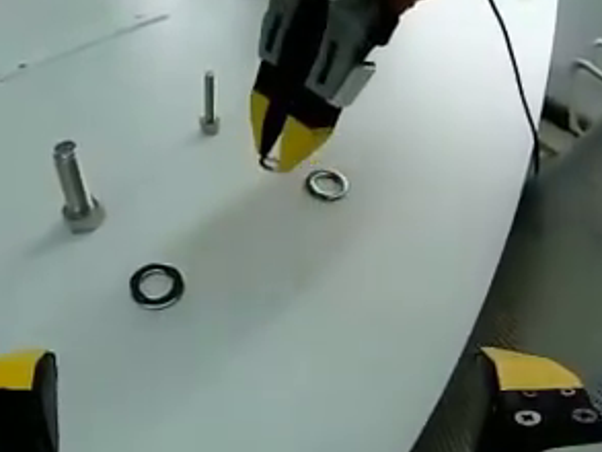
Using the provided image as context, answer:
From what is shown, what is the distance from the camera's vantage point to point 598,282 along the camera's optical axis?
0.271 m

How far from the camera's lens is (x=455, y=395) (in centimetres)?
23.7

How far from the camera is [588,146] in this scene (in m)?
0.340

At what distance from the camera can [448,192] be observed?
14.61 inches

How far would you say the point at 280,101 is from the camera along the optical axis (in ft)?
0.930

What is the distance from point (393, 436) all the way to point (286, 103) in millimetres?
218

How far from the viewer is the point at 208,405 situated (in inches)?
8.52

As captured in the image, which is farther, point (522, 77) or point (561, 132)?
point (561, 132)

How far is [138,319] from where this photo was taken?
0.809 ft

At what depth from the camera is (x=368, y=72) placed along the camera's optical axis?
0.782 ft

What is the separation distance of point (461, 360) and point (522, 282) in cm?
9.9

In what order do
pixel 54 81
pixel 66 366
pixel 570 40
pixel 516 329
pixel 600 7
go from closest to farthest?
pixel 66 366, pixel 516 329, pixel 54 81, pixel 600 7, pixel 570 40

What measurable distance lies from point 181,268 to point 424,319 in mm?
162

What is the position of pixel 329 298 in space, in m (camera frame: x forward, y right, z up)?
(0.278, 0.019, -0.047)

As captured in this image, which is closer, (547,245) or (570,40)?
(547,245)

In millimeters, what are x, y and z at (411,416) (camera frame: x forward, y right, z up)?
(225, 64, -108)

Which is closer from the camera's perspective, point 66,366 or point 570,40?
point 66,366

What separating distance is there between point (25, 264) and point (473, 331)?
0.309m

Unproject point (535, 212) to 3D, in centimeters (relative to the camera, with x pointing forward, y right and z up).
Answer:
(36.6, 22.0, 0.6)

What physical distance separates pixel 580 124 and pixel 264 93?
1433 millimetres

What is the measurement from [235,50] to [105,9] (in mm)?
309

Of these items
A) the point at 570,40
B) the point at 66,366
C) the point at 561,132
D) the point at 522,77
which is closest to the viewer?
the point at 66,366

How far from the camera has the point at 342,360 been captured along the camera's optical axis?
247 millimetres
